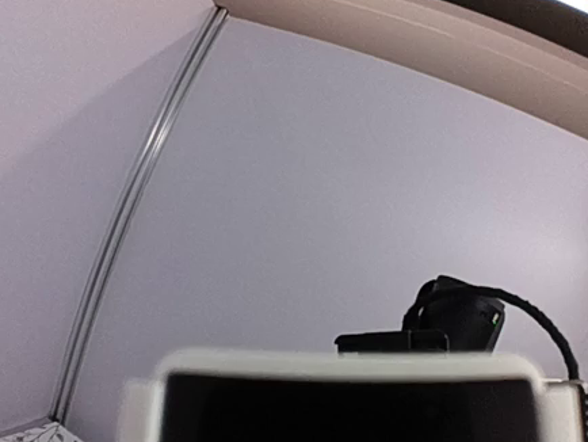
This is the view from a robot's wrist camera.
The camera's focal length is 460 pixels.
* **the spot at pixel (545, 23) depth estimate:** 214.1 centimeters.
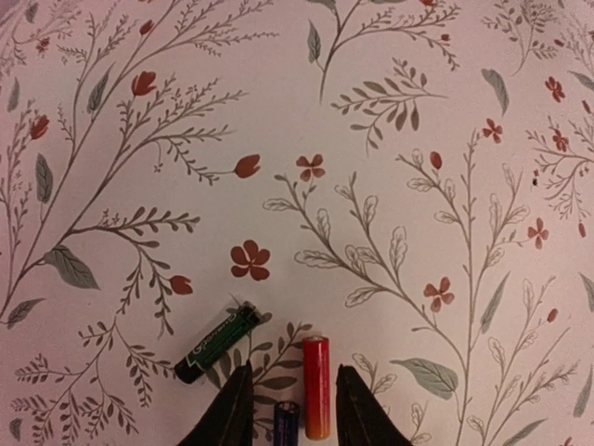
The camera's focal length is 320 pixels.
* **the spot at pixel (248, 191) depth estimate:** 12.9 centimeters.
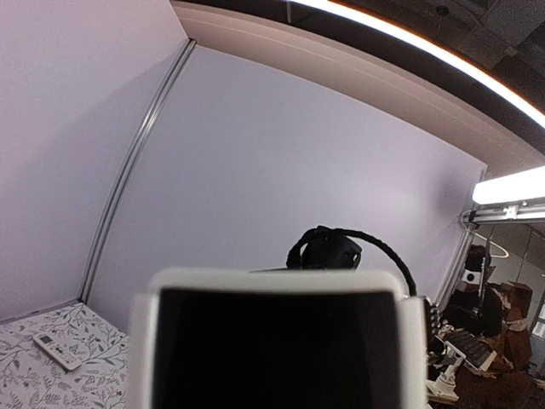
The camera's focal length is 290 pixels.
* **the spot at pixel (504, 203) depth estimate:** 50.6 centimeters.
